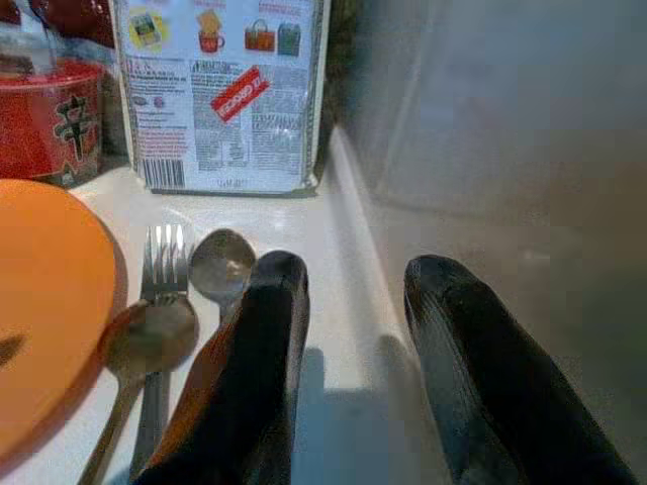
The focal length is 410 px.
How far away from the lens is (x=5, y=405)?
0.150 meters

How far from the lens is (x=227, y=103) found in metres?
0.284

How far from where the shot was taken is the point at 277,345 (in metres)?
0.066

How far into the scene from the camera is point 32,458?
14.2 cm

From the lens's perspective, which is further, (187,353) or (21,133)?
(21,133)

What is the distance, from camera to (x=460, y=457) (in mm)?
71

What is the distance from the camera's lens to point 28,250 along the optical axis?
0.751 feet

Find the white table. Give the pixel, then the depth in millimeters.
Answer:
(334,243), 284 millimeters

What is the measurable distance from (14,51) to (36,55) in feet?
0.082

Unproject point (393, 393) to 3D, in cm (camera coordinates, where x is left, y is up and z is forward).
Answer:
(-2.9, -6.6, 17.2)

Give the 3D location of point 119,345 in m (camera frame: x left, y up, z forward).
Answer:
(0.094, -0.049, 0.186)

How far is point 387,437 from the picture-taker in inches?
6.53

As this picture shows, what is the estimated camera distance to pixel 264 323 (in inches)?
2.71

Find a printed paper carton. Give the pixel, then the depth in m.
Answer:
[219, 92], 0.280 m

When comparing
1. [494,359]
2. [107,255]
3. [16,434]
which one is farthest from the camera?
[107,255]

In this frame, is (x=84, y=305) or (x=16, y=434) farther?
(x=84, y=305)

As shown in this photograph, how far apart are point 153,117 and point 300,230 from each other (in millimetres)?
130

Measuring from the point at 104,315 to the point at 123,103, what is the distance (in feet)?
0.551

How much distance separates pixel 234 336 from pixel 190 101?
0.829ft
